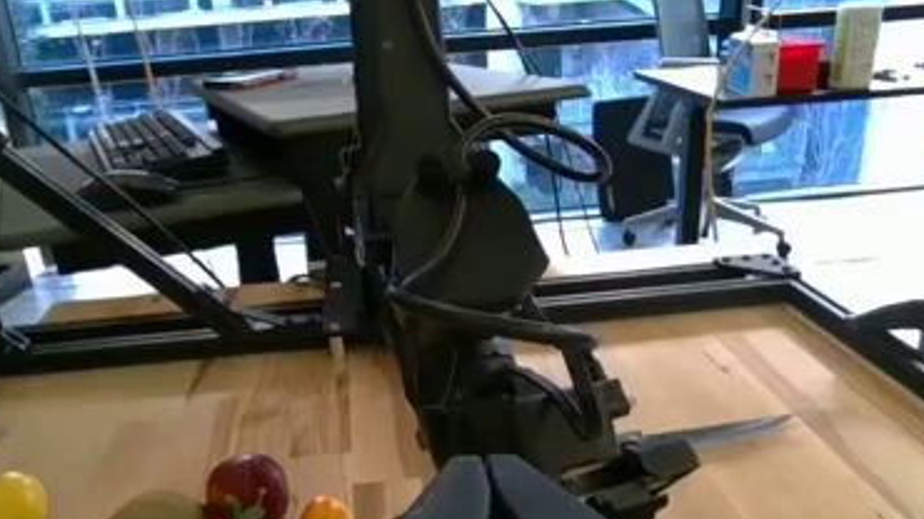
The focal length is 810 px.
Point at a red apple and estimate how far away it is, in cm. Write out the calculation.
Pixel: (248, 495)
Opposite edges: (207, 485), (288, 498)
Apparent size = √((288 − 207)² + (498 − 485)²) = 82 px
Actual size ≈ 4.7 cm
Distance from the camera = focal length × actual size / apparent size = 810 × 4.7 / 82 = 46.4 cm
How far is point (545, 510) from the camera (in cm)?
8.5
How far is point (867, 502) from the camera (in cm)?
46.5
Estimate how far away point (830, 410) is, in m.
0.564
